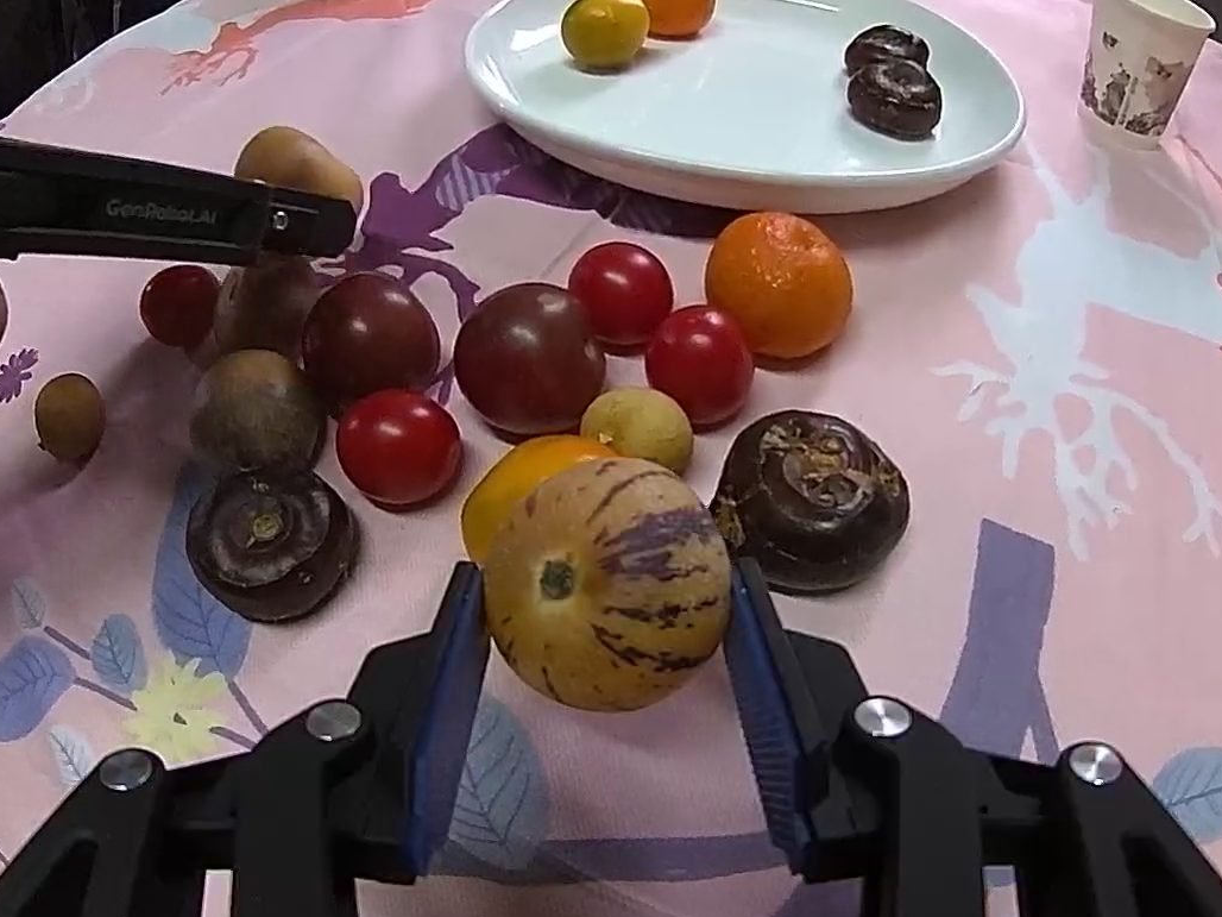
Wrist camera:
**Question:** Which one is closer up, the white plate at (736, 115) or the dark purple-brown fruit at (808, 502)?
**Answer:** the dark purple-brown fruit

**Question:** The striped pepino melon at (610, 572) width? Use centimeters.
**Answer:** 3.9 cm

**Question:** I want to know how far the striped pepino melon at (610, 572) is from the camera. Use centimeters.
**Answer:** 10.2 cm

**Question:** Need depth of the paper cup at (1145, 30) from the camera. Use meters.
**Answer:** 0.249 m

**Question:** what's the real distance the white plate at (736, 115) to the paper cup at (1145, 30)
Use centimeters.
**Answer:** 21.6 cm

